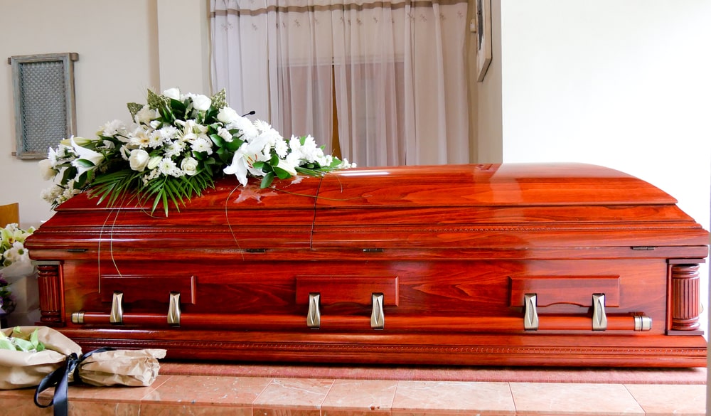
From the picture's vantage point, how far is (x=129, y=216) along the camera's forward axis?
1398 millimetres

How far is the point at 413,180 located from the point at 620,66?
5.45ft

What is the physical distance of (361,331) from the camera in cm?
130

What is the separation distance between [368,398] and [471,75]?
384cm

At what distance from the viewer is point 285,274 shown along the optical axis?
1321mm

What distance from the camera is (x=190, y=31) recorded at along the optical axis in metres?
4.61

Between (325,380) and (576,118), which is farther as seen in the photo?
(576,118)

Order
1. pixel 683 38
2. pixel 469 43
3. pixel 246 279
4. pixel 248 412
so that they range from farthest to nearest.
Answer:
pixel 469 43, pixel 683 38, pixel 246 279, pixel 248 412

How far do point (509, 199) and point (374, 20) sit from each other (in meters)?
3.63

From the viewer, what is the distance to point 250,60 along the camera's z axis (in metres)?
4.73

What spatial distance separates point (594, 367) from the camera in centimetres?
127

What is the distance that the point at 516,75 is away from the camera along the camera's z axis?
2.56m

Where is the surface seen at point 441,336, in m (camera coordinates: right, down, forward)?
(0.21, 0.31, 1.27)

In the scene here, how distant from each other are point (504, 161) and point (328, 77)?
8.06 feet

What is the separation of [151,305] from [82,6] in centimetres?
453

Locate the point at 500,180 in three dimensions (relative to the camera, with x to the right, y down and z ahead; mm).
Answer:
(380, -71, 1379)

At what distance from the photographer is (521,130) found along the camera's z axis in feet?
8.52

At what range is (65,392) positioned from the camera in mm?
1156

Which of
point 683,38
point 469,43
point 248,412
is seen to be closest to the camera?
point 248,412

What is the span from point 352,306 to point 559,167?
70cm

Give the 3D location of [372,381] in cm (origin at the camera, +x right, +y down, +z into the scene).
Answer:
(4, 40, 123)

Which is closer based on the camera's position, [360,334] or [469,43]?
[360,334]

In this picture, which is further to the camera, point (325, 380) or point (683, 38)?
point (683, 38)
